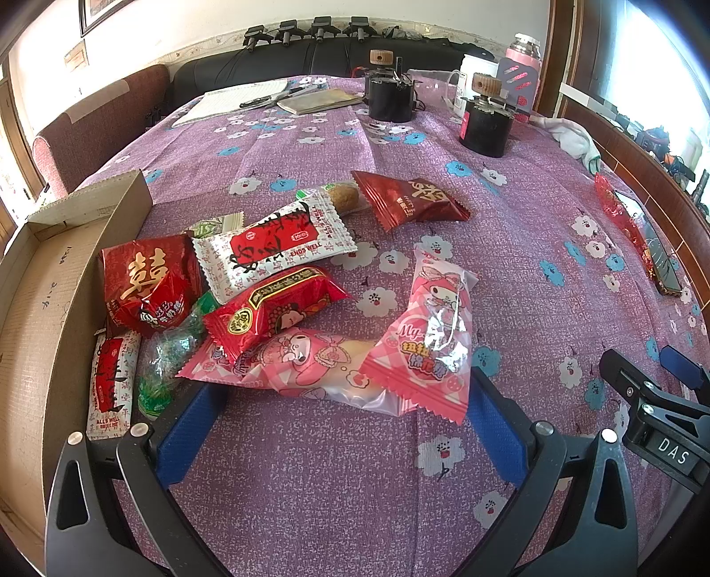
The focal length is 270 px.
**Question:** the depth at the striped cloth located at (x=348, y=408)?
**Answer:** There isn't a striped cloth in this view.

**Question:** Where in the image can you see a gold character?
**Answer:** (x=142, y=284)

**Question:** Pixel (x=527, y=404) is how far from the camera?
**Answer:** It's 10.2 cm away.

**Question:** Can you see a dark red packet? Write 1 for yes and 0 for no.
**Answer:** 1

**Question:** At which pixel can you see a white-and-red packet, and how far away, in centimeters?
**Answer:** (x=274, y=242), 12.8 cm

